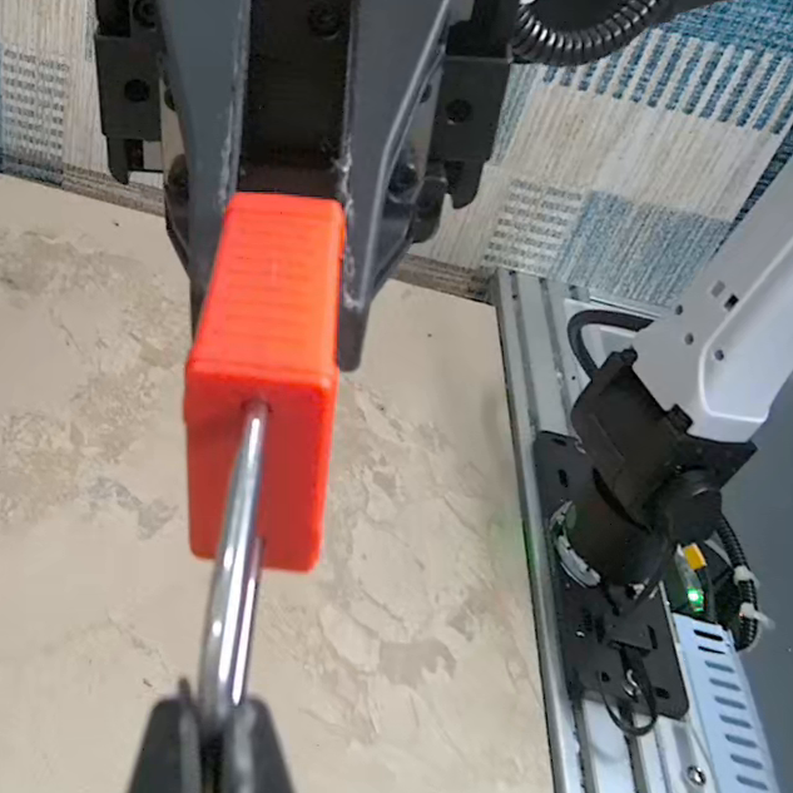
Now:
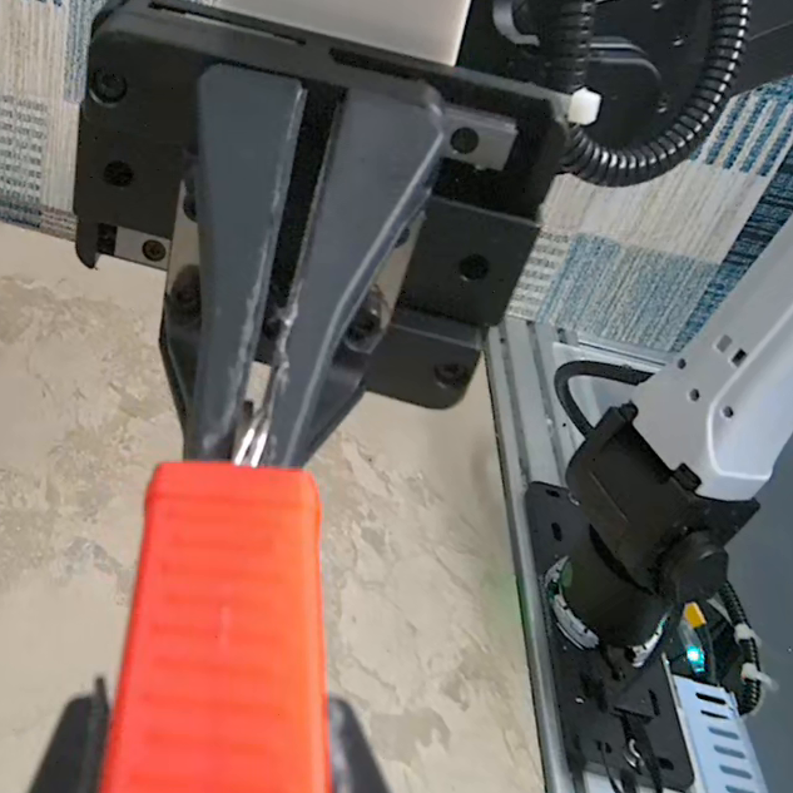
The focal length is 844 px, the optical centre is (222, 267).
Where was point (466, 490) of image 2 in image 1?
[476, 439]
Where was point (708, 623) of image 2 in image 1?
[708, 565]
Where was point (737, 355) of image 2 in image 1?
[729, 300]
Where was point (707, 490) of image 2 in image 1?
[699, 430]
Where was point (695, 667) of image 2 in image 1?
[695, 606]
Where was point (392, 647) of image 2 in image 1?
[401, 582]
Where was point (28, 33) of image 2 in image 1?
out of view
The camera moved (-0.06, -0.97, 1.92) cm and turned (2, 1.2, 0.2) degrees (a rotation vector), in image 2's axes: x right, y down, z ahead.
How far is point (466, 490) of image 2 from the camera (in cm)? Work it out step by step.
In image 1: (476, 439)
Lens distortion: small, but non-square pixels can throw off triangulation
Depth ~ 62.4 cm
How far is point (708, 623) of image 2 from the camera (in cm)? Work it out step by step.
In image 1: (708, 565)
Lens distortion: small, but non-square pixels can throw off triangulation
Depth ~ 55.9 cm
